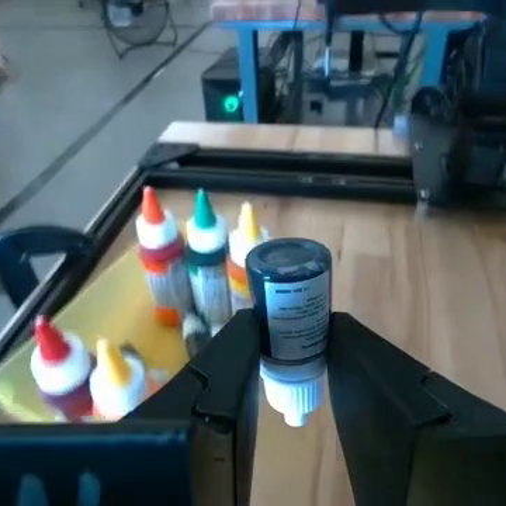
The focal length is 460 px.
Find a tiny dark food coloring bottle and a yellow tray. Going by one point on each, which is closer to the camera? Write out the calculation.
Tiny dark food coloring bottle: at (287, 262), depth ~ 9.7 cm
Yellow tray: at (108, 314), depth ~ 34.2 cm
Compare the depths: 9.7 < 34.2
Closer: tiny dark food coloring bottle
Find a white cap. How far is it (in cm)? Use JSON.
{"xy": [293, 381], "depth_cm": 10.3}
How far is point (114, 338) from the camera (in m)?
0.349
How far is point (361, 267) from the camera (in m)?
0.423
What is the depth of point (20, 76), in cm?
376.5
